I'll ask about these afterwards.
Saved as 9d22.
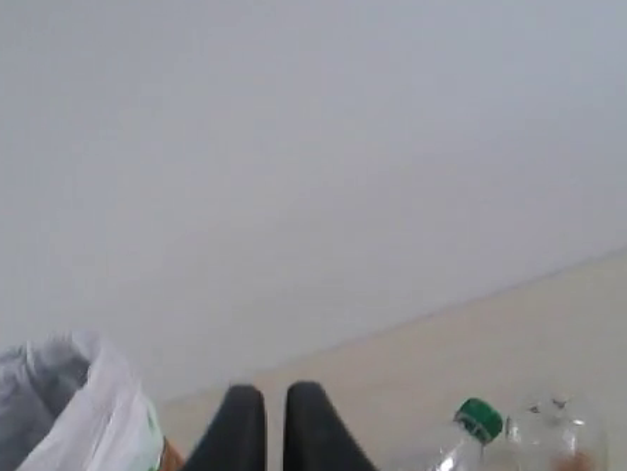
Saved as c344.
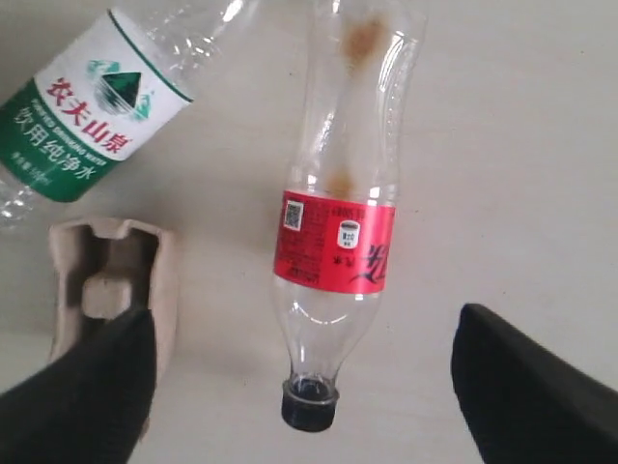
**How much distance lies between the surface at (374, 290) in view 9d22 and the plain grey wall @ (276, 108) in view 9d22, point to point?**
0.222 metres

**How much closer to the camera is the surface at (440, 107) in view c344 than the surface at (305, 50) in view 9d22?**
0.311 metres

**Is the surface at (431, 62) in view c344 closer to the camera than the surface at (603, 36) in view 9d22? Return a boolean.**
true

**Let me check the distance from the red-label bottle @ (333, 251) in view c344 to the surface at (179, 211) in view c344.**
0.117 metres

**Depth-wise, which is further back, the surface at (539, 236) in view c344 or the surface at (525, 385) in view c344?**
the surface at (539, 236) in view c344

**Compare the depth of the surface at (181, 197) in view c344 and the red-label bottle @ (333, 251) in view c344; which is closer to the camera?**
the red-label bottle @ (333, 251) in view c344

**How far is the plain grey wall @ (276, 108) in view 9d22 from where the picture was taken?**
0.623 metres

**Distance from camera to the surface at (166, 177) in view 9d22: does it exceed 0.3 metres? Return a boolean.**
true

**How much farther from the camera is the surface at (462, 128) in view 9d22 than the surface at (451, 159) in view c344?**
0.336 metres

